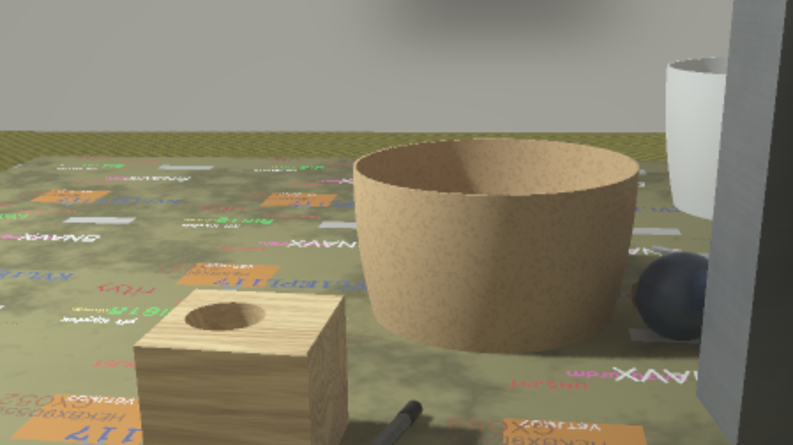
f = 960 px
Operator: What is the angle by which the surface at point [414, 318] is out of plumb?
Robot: 12 degrees
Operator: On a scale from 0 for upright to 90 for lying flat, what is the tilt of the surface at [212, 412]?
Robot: 0 degrees
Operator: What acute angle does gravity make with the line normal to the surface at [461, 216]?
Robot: 89 degrees
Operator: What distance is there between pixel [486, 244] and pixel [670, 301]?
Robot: 3.6 in
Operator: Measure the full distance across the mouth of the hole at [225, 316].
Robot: 1.2 in
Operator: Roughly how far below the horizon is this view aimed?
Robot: 15 degrees
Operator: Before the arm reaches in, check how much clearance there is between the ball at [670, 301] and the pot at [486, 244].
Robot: 0.3 in
